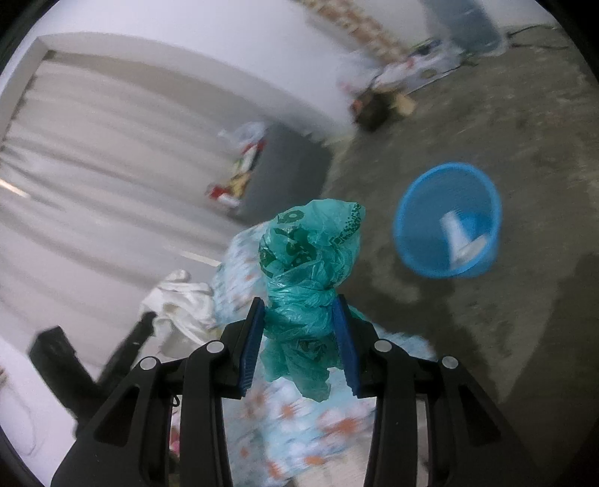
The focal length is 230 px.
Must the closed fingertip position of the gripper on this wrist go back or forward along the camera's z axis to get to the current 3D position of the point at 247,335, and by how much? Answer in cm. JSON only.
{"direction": "back", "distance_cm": 4.0}

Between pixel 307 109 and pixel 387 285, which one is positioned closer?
pixel 387 285

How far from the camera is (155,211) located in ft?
3.684

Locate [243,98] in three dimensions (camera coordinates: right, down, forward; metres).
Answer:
(-0.335, -0.915, 1.176)

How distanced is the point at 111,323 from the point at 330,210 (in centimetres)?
167.0

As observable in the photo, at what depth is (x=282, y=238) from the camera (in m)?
0.115

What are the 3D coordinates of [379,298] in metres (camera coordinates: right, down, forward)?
(0.282, 0.175, 0.746)

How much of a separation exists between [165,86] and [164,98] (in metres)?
0.091

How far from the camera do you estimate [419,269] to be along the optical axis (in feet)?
1.385

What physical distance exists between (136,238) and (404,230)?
1.325 m

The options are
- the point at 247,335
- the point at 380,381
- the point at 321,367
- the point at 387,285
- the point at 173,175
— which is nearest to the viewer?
the point at 380,381

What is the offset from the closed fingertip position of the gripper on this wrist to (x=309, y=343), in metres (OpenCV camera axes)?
(0.005, 0.013, -0.016)

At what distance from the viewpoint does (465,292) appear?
49.1 cm

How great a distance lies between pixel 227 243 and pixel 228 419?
1.121 meters

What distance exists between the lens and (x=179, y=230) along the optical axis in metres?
1.205

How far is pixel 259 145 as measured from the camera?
1148 mm

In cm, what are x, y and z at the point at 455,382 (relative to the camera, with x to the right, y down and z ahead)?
(5.2, 4.4, 5.3)

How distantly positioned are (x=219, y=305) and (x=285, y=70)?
1.151 m

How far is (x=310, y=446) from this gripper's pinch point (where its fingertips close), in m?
0.184

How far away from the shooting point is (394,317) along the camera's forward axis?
0.668 m

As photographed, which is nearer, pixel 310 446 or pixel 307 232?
pixel 307 232

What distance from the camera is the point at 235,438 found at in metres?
0.272

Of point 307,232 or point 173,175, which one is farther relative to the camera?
point 173,175

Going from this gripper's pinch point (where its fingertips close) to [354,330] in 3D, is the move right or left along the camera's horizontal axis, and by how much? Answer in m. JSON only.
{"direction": "right", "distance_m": 0.022}

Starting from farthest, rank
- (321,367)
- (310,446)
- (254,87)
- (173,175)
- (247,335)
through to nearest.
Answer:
(173,175) → (254,87) → (310,446) → (321,367) → (247,335)

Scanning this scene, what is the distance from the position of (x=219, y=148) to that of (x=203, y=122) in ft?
0.683

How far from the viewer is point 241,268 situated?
19.95 inches
